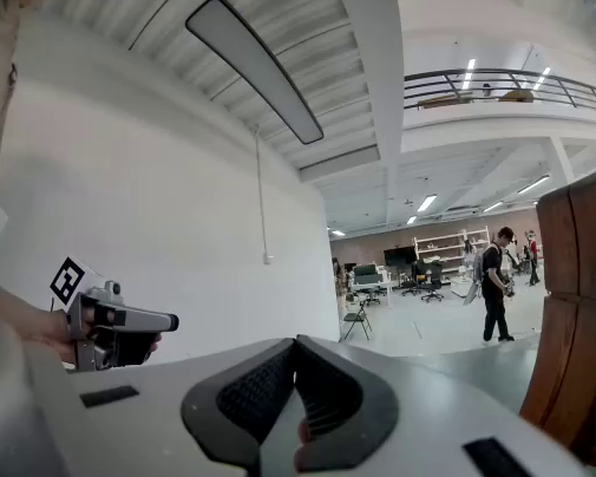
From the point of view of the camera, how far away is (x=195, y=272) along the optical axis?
2.965 feet

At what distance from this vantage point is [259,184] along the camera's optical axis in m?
1.607

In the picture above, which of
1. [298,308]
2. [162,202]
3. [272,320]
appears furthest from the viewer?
[298,308]

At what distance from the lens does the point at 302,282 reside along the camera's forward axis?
2035 mm

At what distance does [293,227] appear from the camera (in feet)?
6.834

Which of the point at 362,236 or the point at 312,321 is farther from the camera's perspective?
the point at 362,236

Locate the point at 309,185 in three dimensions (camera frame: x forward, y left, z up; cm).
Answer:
(288.0, -19.2, 86.7)

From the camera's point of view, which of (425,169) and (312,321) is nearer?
(312,321)

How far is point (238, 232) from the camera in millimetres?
1274

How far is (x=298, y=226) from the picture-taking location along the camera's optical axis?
2.198 meters

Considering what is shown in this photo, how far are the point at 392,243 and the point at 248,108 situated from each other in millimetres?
5638

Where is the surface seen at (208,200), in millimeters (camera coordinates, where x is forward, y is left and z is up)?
(1070, 574, 251)

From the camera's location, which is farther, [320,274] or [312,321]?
[320,274]

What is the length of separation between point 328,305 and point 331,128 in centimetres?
246.0

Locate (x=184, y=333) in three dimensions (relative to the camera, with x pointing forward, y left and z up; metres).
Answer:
(0.755, 0.588, -0.481)

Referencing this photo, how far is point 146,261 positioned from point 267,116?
1.536 m

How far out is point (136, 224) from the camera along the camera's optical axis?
0.658m

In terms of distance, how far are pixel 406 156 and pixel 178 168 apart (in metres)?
2.334

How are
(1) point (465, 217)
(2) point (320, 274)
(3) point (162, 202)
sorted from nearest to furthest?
(3) point (162, 202) → (2) point (320, 274) → (1) point (465, 217)

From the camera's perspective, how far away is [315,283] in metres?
2.362

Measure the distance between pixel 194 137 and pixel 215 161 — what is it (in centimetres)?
21.8

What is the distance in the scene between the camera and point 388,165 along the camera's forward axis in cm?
218.6

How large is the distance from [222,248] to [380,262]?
5.695 meters
